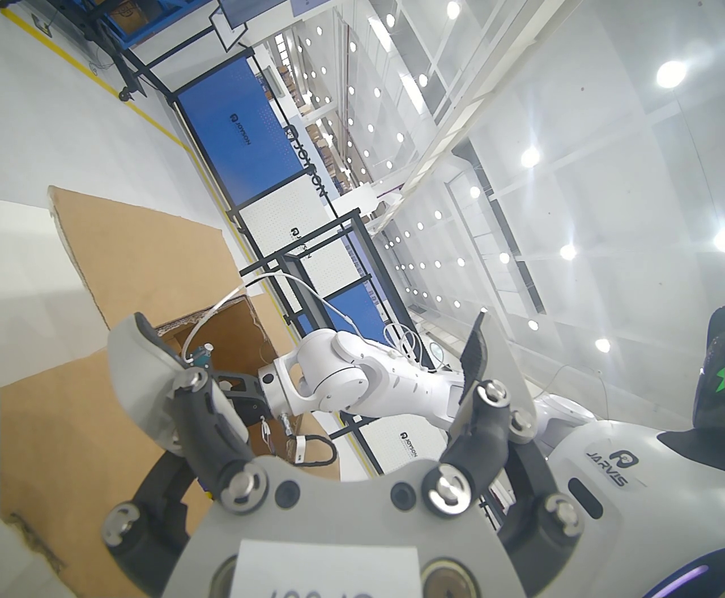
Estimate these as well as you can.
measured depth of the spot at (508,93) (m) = 4.07
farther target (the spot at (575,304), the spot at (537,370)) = spot at (537,370)
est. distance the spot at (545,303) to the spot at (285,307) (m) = 4.95
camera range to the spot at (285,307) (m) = 3.35
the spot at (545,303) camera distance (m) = 5.13
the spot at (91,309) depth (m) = 0.35
